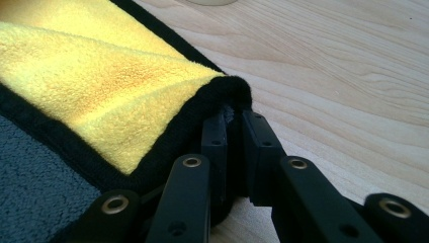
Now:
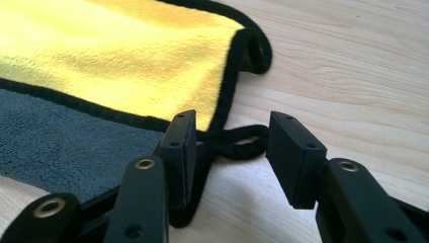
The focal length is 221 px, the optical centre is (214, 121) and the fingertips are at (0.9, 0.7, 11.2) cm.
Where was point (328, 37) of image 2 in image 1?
[378, 39]
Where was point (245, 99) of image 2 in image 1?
[281, 102]
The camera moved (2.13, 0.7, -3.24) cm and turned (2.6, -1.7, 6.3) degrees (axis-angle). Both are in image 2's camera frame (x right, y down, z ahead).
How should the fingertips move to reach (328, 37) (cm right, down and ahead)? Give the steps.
In image 1: (378, 39)
Lens distortion: small
With the camera's turn undone = (378, 39) rotated by (-2.6, 1.7, -6.3) degrees = (376, 31)
Shift in x = 376 - 328 = 48 px
Pixels from centre = 376 - 214 = 162 px
Depth = (focal length · move right - pixels from centre · move ahead) / shift = (221 · 2.13 - 162 · (-3.24)) / 48 = (470.73 - (-524.88)) / 48 = 995.61 / 48 = 20.7 cm
Right of the camera ≈ 10.8 cm
Down from the camera ≈ -7.9 cm
From the fingertips = (right, down, depth) - fingertips = (10.8, -7.9, 20.7) - (0.9, 0.7, 11.2) = (9.9, -8.6, 9.5) cm
Between the fingers? no
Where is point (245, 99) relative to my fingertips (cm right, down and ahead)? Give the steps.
In image 1: (281, 102)
Lens distortion: small
With the camera's turn undone = (281, 102) rotated by (-2.6, 1.7, -6.3) degrees = (286, 104)
Shift in x = 286 - 245 = 41 px
Pixels from centre = 286 - 214 = 72 px
Depth = (focal length · move right - pixels from centre · move ahead) / shift = (221 · 2.13 - 72 · (-3.24)) / 41 = (470.73 - (-233.28)) / 41 = 704.01 / 41 = 17.2 cm
Right of the camera = (x - centre x) · depth / focal length = (245 - 214) · 17.2 / 221 = 2.4 cm
Down from the camera = (y - centre y) · depth / focal length = (99 - 121) · 17.2 / 221 = -1.7 cm
From the fingertips = (right, down, depth) - fingertips = (2.4, -1.7, 17.2) - (0.9, 0.7, 11.2) = (1.5, -2.4, 6.0) cm
Between the fingers? no
